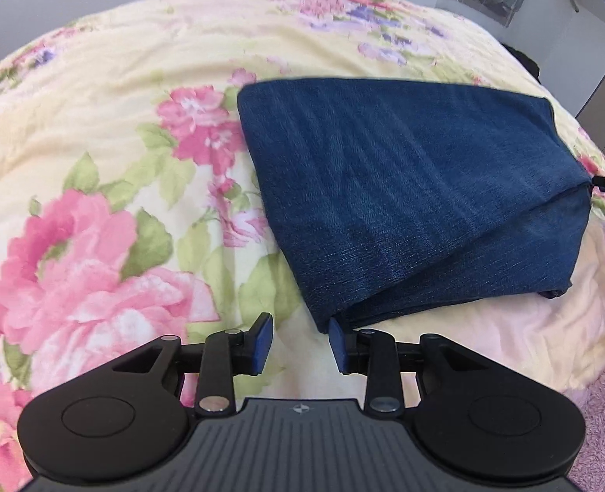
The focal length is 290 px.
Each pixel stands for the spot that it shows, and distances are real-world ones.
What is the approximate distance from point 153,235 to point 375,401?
0.541 ft

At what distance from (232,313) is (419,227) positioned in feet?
0.447

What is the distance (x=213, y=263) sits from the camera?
0.548 ft

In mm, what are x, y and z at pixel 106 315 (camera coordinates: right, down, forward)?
(-117, 41, 140)

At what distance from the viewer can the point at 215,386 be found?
0.217ft

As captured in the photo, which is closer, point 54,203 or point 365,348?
point 365,348

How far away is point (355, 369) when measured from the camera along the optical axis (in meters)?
0.096

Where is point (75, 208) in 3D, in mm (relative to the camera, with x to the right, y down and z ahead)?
(-174, -30, 170)

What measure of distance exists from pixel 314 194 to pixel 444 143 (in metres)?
0.155

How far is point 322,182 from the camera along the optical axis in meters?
0.200

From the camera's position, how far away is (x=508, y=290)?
0.549 feet

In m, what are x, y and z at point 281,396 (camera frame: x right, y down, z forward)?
(-0.011, 0.081, 0.140)

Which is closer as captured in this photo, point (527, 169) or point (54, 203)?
point (54, 203)

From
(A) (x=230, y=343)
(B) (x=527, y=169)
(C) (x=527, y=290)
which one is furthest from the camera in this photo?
(B) (x=527, y=169)

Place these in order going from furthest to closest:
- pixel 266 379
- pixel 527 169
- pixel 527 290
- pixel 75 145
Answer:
pixel 527 169, pixel 75 145, pixel 527 290, pixel 266 379

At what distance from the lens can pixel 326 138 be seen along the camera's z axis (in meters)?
0.219

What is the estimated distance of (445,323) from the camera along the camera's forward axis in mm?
171

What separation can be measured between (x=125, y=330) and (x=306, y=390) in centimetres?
10.9

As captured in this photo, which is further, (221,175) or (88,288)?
(221,175)

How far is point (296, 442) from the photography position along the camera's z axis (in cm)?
4.8

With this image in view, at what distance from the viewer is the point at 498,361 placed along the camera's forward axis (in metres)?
0.158

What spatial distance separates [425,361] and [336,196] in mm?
134

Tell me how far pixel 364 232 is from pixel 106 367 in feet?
0.522
